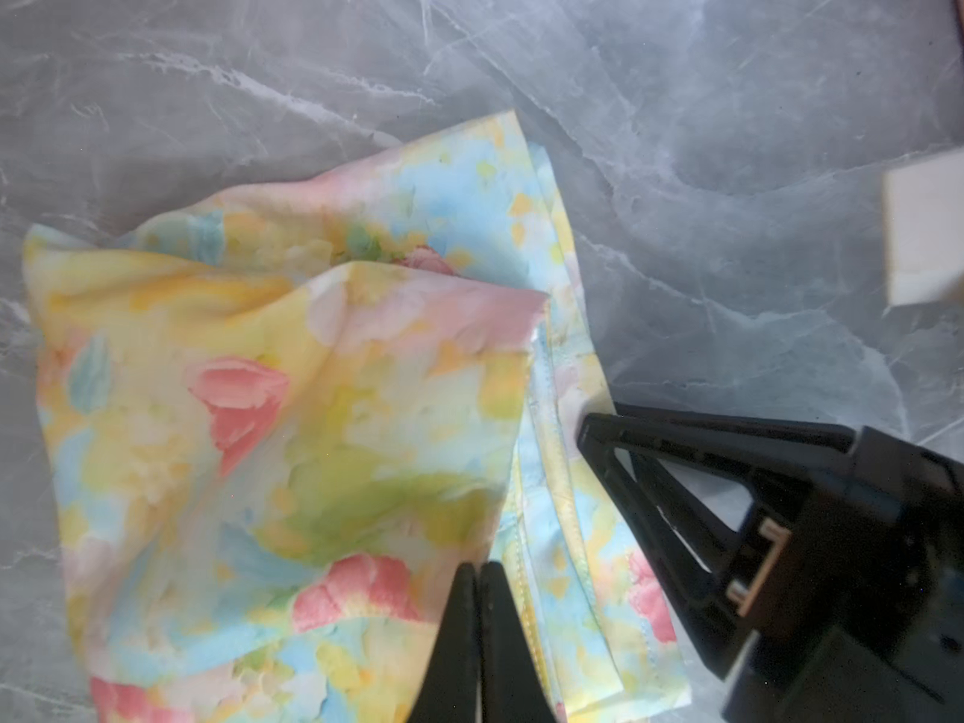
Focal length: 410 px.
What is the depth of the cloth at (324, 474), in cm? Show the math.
Real size ≈ 19.4 cm
Edge pixels: (60, 538), (609, 406)
Size in the image = √((609 − 60)² + (538 − 406)²) = 565 px
Depth = focal length × real size / size in the image = 410 × 19.4 / 565 = 14.1 cm
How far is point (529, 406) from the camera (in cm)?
16.2
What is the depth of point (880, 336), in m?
0.192
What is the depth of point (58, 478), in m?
0.129
